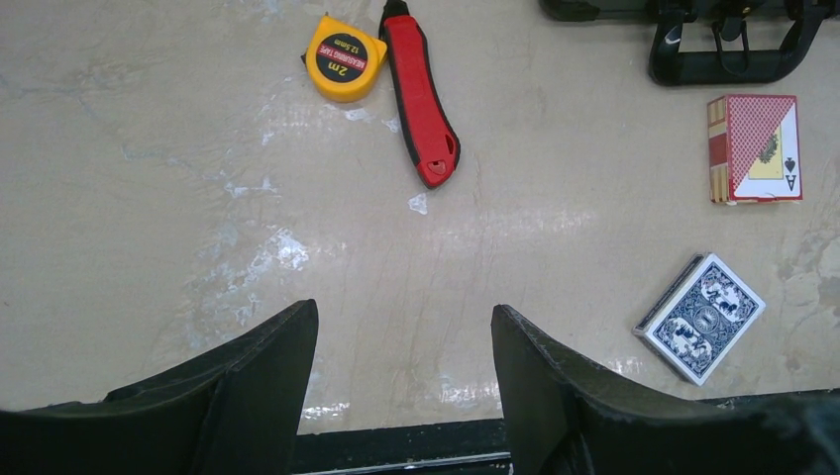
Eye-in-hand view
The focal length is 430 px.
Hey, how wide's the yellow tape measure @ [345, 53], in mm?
about 56 mm
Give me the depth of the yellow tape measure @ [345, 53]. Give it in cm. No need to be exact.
about 33 cm
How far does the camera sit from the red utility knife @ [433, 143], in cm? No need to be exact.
about 33 cm
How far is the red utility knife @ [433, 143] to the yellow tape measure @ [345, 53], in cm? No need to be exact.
about 10 cm
